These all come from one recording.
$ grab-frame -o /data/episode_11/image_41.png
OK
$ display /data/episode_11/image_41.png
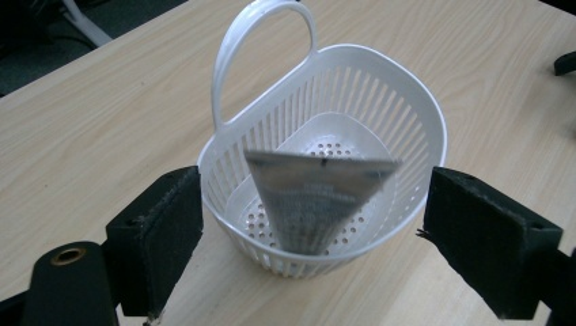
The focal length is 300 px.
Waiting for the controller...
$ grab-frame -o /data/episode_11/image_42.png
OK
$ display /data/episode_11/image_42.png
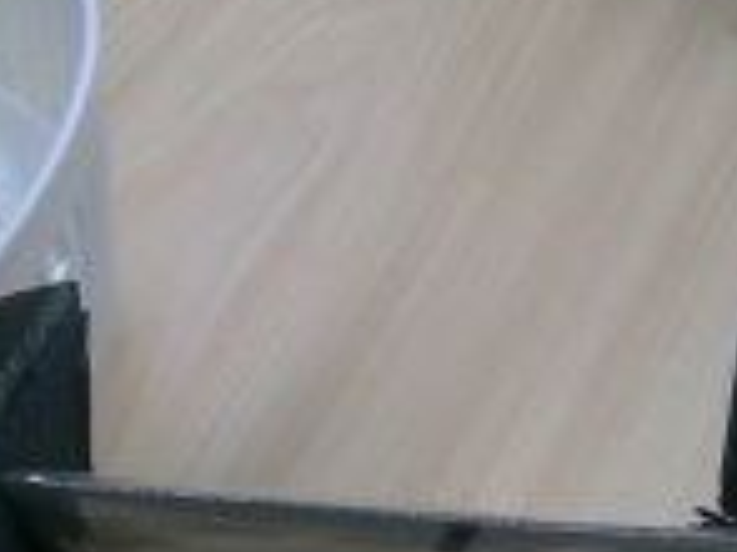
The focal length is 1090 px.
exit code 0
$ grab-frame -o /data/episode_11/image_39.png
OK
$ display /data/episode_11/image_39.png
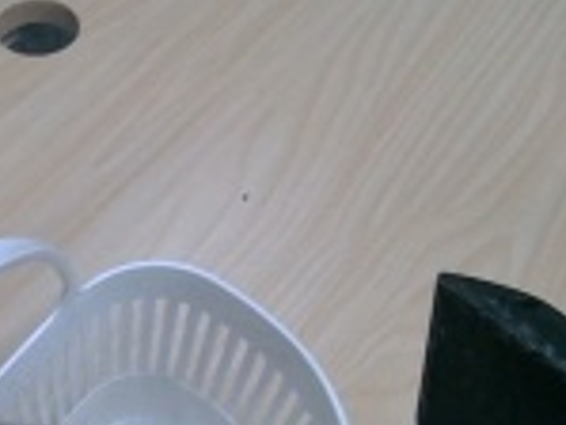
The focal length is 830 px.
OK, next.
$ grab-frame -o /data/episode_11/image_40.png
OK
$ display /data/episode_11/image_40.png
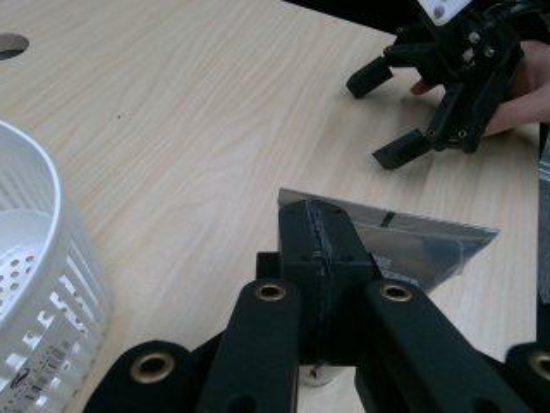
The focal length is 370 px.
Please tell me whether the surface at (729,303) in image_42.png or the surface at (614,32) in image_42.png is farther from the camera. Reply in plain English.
The surface at (614,32) in image_42.png sits farther back.

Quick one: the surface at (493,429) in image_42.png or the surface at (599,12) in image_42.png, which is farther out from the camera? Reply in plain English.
Probably the surface at (599,12) in image_42.png.

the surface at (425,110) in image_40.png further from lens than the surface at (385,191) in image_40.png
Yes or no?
yes

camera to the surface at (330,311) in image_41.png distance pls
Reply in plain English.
About 220 millimeters.

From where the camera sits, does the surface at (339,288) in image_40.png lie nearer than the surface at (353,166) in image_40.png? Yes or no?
yes

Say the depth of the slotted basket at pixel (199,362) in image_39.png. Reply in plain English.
301 millimeters from the camera.

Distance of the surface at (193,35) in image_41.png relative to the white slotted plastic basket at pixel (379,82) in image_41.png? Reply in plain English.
Somewhere around 255 millimeters.

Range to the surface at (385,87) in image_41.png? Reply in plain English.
I'd estimate 223 millimeters.

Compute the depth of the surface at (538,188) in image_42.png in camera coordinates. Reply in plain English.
I'd estimate 306 millimeters.

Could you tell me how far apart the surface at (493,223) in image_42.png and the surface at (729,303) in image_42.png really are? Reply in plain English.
~65 millimeters

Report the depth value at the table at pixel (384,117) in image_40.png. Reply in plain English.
The depth is 354 millimeters.

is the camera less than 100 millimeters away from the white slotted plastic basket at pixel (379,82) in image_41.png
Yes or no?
no

